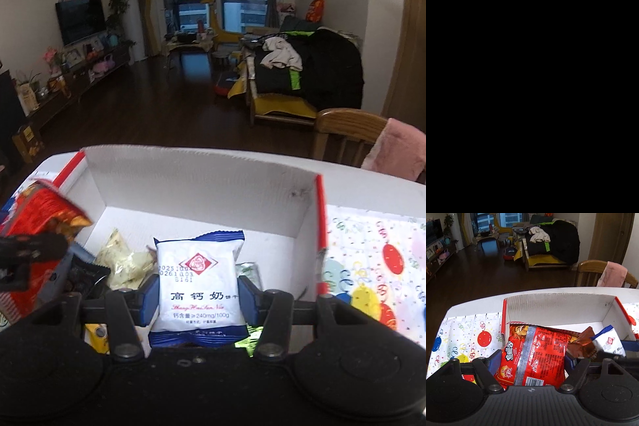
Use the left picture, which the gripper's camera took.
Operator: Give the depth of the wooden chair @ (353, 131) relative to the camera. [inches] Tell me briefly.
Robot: Estimated at 21.2 inches.
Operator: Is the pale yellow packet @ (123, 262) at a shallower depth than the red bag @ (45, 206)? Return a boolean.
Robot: false
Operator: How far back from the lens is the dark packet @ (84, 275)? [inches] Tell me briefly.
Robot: That's 9.0 inches.
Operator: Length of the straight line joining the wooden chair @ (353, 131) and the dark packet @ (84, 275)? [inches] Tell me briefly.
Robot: Somewhere around 25.8 inches.
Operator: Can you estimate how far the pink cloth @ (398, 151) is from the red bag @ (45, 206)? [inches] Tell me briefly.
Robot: It comes to 28.5 inches.
